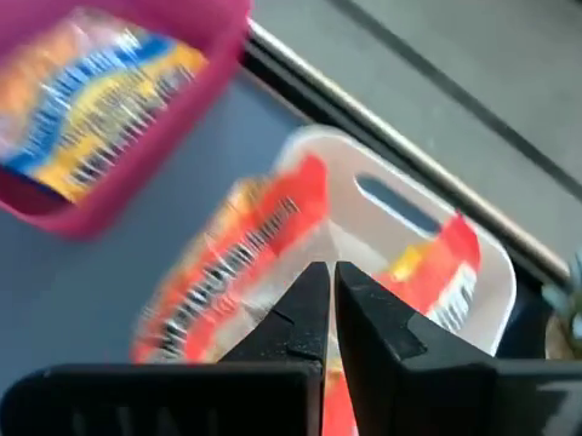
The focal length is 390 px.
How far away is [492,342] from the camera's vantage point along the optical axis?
190 mm

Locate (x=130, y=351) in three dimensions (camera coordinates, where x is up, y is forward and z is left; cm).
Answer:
(-7.7, 22.9, 9.2)

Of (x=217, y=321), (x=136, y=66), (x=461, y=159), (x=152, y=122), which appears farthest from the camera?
(x=461, y=159)

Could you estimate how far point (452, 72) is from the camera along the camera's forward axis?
155.2 cm

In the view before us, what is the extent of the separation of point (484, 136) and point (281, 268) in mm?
1541

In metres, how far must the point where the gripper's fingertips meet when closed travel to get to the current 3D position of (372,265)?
0.153

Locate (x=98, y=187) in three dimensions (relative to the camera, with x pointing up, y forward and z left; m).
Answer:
(0.015, 0.197, 0.095)

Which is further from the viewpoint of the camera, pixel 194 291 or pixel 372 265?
pixel 372 265

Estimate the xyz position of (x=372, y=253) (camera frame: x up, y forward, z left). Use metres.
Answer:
(-0.023, 0.257, -0.053)

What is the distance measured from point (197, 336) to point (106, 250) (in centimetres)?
12.8

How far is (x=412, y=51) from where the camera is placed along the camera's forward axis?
1548mm

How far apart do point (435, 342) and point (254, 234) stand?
114 mm

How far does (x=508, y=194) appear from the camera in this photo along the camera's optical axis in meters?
1.415

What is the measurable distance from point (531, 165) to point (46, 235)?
5.405ft

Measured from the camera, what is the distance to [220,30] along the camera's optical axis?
0.268 metres

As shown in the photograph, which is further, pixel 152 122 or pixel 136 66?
pixel 136 66

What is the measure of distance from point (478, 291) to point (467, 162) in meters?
1.357

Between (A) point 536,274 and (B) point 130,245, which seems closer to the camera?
(B) point 130,245

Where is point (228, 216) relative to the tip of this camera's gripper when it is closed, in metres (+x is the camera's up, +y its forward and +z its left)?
(0.019, 0.064, 0.040)

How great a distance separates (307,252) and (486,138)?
1532 mm

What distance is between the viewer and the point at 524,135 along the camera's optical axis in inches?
59.90

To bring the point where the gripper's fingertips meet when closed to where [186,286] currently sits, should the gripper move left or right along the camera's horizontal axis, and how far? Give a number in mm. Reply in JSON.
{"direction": "left", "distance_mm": 53}

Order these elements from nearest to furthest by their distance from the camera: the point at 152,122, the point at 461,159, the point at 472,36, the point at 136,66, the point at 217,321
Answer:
the point at 217,321 → the point at 152,122 → the point at 136,66 → the point at 461,159 → the point at 472,36

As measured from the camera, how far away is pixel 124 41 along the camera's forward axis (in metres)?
0.254

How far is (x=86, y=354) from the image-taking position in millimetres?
223

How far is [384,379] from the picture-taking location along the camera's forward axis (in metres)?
0.064

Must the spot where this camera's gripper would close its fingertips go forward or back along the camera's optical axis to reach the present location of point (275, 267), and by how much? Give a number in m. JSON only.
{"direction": "forward", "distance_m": 0.059}
